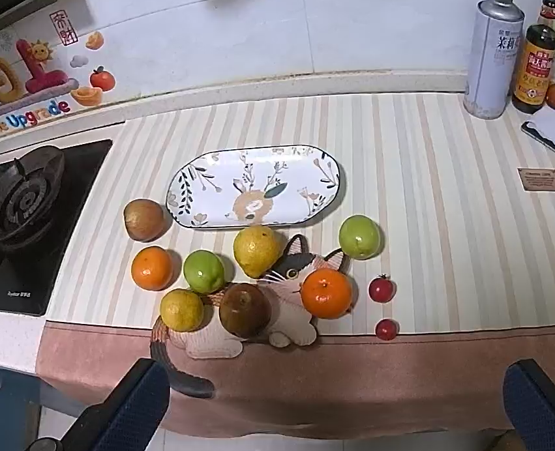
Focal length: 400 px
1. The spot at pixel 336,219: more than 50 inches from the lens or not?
no
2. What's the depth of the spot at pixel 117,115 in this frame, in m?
0.840 metres
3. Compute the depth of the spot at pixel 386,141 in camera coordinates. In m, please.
0.655 metres
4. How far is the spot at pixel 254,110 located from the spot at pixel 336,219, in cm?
31.5 centimetres
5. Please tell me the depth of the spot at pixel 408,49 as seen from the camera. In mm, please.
659 millimetres
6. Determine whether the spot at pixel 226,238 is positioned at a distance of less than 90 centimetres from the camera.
yes
